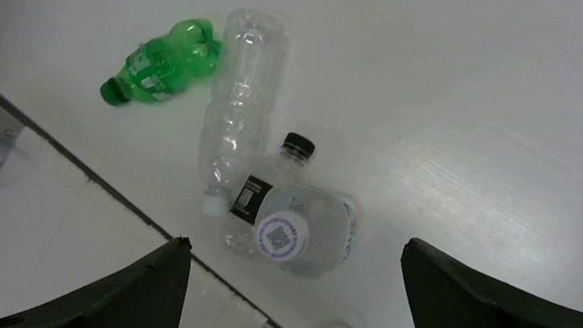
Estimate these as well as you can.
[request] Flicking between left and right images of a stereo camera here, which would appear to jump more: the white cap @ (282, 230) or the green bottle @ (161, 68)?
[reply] the white cap
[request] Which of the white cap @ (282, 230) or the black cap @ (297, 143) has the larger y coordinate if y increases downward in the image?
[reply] the white cap
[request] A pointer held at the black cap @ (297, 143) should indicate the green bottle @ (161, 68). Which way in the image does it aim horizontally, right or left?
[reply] left
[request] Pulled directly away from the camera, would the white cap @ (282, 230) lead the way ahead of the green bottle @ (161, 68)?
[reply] no
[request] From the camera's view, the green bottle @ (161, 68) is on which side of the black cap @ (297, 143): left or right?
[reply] left
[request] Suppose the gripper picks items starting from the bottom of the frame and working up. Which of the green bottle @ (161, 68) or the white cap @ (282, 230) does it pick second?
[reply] the green bottle
